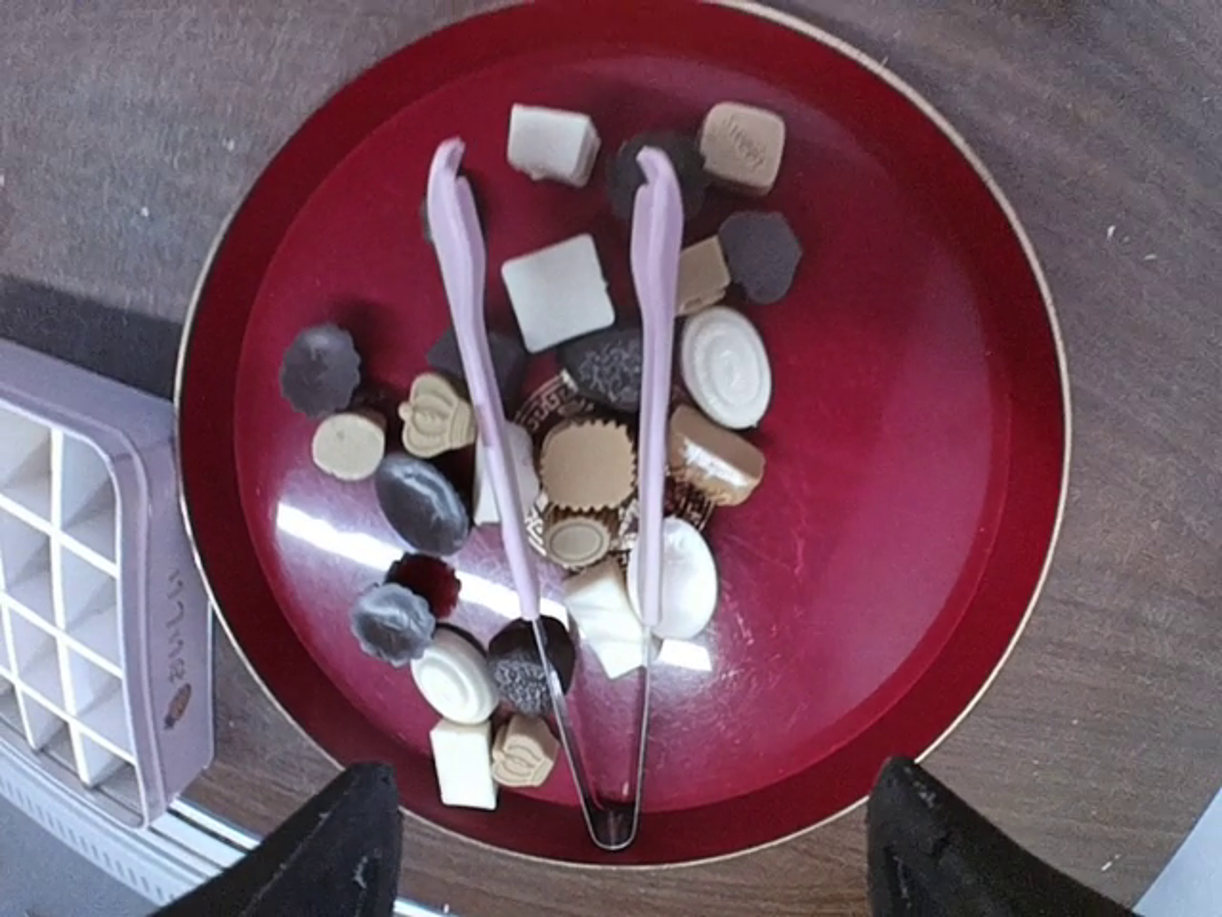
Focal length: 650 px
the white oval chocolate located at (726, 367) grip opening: 26 mm
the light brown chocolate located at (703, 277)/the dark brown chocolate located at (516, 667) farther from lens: the dark brown chocolate
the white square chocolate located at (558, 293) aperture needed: 27 mm
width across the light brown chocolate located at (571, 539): 21 mm
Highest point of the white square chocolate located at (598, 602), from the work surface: 19 mm
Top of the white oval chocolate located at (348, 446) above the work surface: 22 mm
